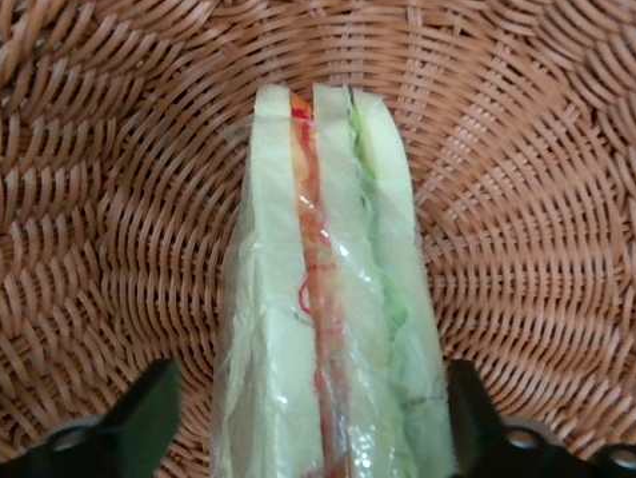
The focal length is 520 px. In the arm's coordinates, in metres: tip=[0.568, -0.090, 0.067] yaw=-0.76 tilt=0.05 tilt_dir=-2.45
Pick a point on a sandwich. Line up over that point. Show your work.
Sandwich: at (327, 335)
Where the gripper would land: (317, 372)
Error right in the image ≈ 0.006 m
Error up in the image ≈ 0.029 m
Image right, in the arm's axes = (cos(yaw), sin(yaw)) = (cos(-0.76), sin(-0.76)) = (0.725, -0.689)
Image up, in the arm's axes = (-sin(yaw), cos(yaw)) = (0.689, 0.725)
Move = error right × image right + error up × image up = 0.006 × (0.725, -0.689) + 0.029 × (0.689, 0.725) = (0.024, 0.017) m
Target = tip + move = (0.568, -0.090) + (0.024, 0.017) = (0.592, -0.073) m
Distance to move = √(0.024² + 0.017²) = 0.029 m
Lined up to begin with (within 0.02 m)? 0.029 ≥ 0.02, so no
